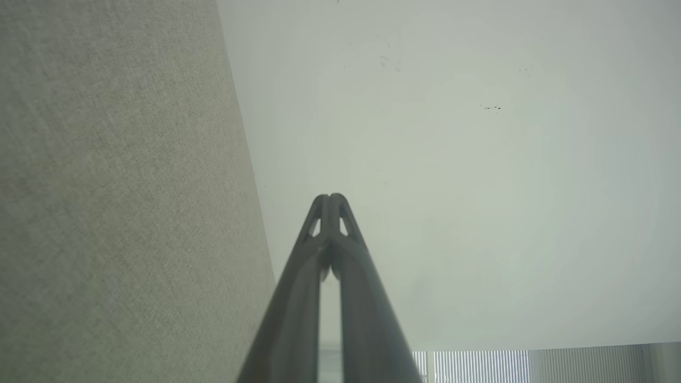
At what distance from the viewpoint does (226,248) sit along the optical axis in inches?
12.45

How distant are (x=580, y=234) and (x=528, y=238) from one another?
17.3 cm

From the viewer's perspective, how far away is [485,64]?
1.734 feet

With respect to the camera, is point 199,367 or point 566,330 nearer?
point 199,367

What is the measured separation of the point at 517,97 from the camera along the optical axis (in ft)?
1.858

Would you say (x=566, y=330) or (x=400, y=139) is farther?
(x=566, y=330)

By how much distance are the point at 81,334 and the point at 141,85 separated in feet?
0.525

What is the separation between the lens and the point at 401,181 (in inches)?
27.11

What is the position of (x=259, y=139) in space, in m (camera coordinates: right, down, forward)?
(-0.184, -0.104, 0.614)

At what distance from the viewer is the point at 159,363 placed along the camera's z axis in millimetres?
198

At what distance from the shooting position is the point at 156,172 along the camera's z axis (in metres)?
0.196

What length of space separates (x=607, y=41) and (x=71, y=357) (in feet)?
2.900

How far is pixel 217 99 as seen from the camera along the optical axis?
29.8 centimetres

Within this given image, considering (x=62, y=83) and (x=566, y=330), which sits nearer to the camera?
(x=62, y=83)

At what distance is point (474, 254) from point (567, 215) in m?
0.297

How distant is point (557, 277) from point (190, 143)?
3.692 feet

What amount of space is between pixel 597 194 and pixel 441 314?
0.608 m

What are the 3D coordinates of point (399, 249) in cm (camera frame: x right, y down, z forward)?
(20.0, 21.4, 83.6)

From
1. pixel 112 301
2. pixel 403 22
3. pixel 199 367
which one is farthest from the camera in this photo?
pixel 403 22

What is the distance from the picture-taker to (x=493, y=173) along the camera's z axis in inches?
26.73

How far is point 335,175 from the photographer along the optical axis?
0.675 meters

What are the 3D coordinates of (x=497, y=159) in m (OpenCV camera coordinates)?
(0.410, -0.059, 0.655)

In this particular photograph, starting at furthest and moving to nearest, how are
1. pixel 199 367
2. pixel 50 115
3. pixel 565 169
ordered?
pixel 565 169 > pixel 199 367 > pixel 50 115
